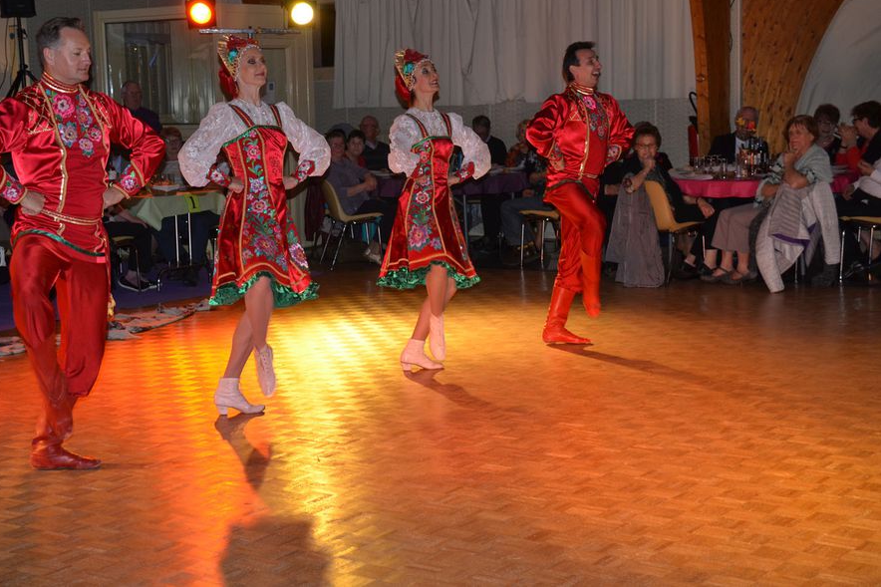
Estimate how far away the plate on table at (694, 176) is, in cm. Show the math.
Edge pixels: (675, 175), (713, 177)
Physical span ≈ 27.9 cm
Span in pixels = √((713 − 675)² + (177 − 175)²) = 38 px
Focal length ≈ 1240 px
Depth = focal length × physical span / span in pixels = 1240 × 27.9 / 38 = 910.4 cm
